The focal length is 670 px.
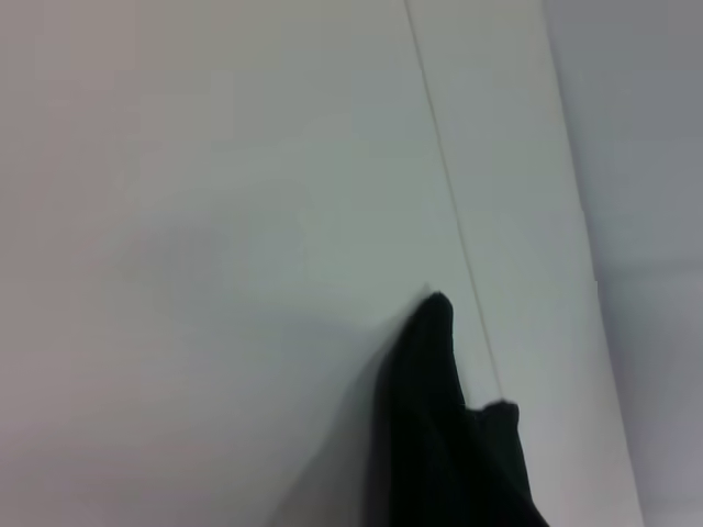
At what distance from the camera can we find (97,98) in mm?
143

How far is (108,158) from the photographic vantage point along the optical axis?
143 mm

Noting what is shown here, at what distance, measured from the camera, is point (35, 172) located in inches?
4.96

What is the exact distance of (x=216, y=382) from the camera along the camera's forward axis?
0.16m

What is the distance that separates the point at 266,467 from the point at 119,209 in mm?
79

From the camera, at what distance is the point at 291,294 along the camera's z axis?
203mm

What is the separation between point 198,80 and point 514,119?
441 mm

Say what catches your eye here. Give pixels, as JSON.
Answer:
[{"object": "black shirt", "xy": [439, 429]}]

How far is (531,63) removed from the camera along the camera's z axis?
0.68 m

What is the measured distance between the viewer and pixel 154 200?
0.504 ft

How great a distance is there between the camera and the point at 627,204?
0.88m

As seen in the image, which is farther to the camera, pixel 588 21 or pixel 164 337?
pixel 588 21

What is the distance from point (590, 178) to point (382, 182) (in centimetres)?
68.1

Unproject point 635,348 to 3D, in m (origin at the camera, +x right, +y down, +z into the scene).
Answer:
(0.405, 0.113, 0.939)

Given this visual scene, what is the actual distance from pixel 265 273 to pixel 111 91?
6.6 centimetres

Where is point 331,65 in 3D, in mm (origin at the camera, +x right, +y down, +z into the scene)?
(-5, -77, 255)

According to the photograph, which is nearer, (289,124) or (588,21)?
(289,124)

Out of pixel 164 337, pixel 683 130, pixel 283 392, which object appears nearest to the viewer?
pixel 164 337
